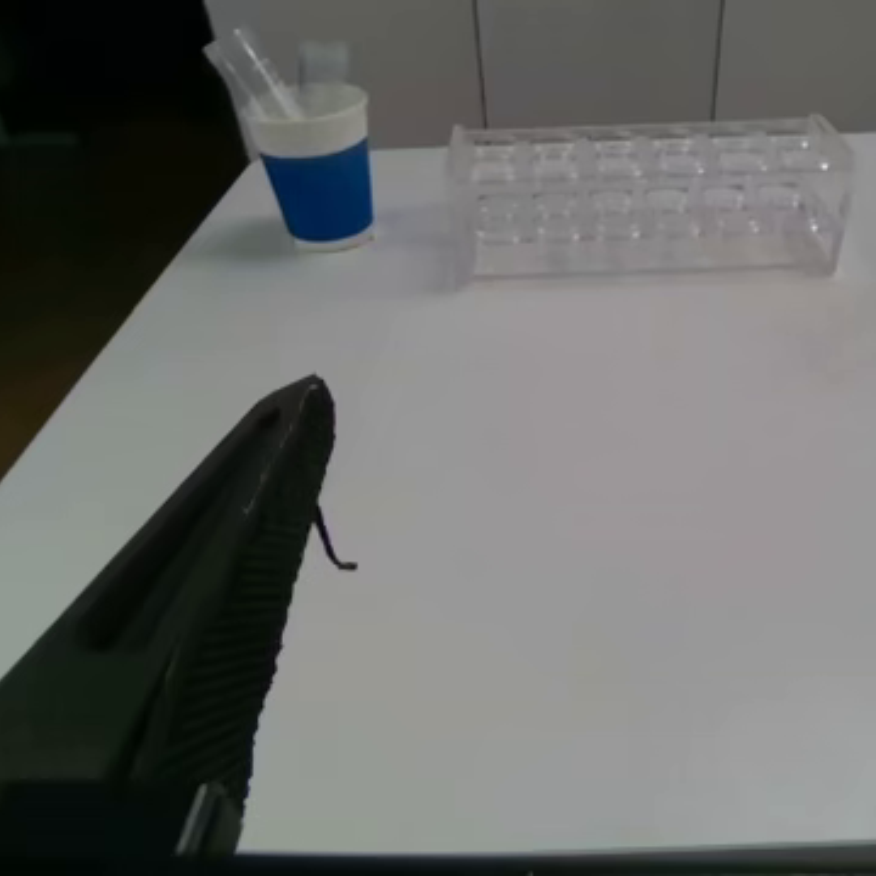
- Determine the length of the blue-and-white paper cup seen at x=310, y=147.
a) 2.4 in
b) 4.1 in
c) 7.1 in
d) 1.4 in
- b
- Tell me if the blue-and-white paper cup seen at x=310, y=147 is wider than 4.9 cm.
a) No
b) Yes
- b
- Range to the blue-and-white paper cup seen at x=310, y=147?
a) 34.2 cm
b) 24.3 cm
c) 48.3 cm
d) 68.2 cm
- c
